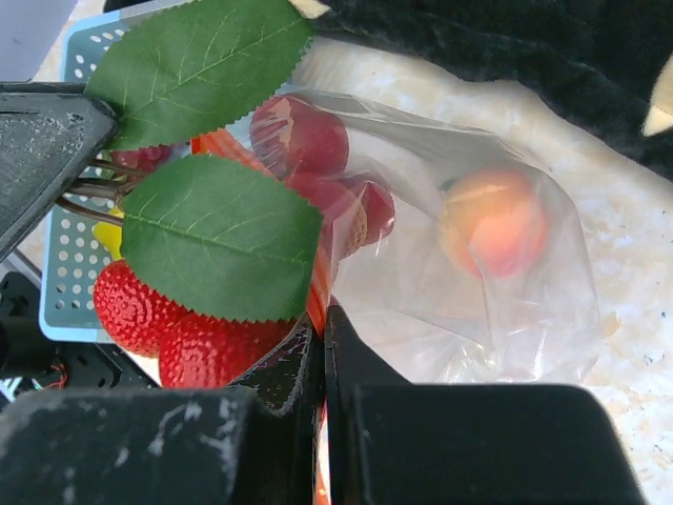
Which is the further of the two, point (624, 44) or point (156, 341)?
point (624, 44)

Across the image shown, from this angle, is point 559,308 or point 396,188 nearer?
point 559,308

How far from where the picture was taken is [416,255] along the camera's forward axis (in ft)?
1.15

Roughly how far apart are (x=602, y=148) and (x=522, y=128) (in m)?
0.06

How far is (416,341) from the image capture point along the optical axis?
34.3cm

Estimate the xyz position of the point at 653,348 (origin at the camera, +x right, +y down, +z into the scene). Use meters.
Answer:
(0.230, 0.067, 0.296)

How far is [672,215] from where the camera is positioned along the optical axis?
302mm

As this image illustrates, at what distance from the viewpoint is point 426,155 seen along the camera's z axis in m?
0.36

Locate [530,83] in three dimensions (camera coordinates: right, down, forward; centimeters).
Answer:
(13.8, -12.2, 29.0)

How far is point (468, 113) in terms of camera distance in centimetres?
35.4

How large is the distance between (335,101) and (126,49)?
0.915 feet

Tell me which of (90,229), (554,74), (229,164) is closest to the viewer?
(229,164)

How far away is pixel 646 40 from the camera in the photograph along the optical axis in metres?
0.22

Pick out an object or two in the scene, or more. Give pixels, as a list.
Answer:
- clear zip-top bag (473,296)

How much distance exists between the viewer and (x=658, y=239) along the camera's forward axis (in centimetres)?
30.3

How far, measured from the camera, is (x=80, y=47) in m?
0.39

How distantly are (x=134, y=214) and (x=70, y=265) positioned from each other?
321 mm

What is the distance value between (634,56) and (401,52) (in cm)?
19.4
